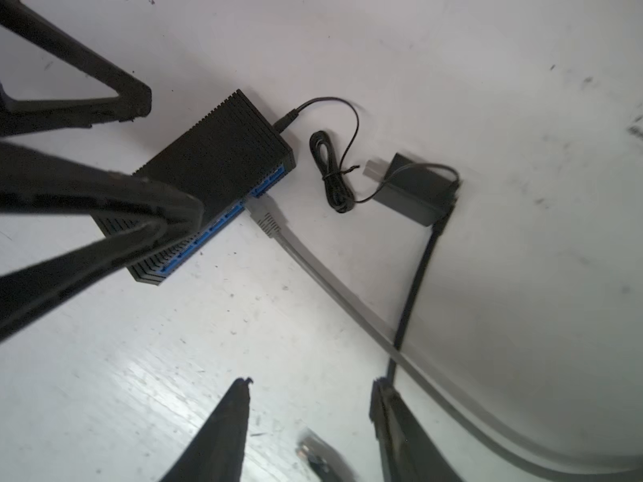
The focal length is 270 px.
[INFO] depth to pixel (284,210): 21.9cm
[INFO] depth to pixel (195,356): 19.6cm
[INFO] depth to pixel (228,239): 21.3cm
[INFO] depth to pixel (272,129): 20.1cm
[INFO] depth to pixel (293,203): 22.0cm
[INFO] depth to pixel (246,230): 21.5cm
